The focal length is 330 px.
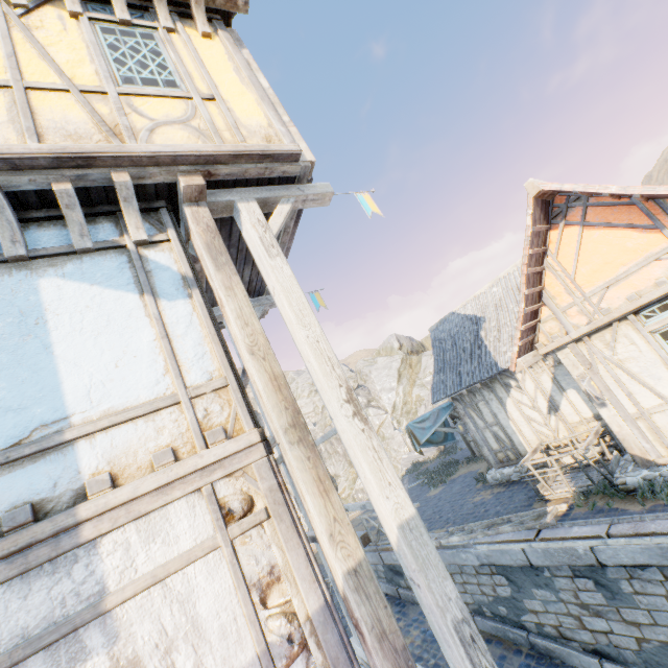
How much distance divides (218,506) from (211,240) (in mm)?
2628

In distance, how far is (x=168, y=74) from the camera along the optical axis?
410 centimetres

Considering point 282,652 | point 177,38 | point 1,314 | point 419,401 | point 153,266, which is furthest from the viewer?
point 419,401

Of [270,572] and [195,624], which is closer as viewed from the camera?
[195,624]

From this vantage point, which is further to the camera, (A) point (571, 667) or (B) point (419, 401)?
(B) point (419, 401)

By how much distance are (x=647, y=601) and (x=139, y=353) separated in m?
8.86

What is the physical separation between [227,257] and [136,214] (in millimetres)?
1012

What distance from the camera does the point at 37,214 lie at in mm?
3293

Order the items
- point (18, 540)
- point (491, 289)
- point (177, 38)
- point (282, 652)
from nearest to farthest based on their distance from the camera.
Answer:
point (18, 540)
point (282, 652)
point (177, 38)
point (491, 289)

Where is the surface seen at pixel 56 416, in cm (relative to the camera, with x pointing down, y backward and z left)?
(65, -263, 218)

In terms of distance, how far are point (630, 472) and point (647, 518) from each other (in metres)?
1.33

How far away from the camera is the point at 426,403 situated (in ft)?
108

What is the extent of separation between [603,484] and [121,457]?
959 cm

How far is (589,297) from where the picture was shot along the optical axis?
7.01 m

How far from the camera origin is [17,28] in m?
3.62

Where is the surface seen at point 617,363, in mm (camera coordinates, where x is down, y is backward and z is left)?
(622, -6988, -5929)

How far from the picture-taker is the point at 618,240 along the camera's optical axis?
6484mm

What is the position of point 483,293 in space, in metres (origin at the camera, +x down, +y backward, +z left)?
(-1.60, -13.30, -5.97)

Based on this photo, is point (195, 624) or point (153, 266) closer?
point (195, 624)

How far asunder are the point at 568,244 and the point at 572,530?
19.2 feet

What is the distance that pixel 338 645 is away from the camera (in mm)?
2516

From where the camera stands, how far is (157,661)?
2.20 meters

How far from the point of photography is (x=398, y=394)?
35.3 metres
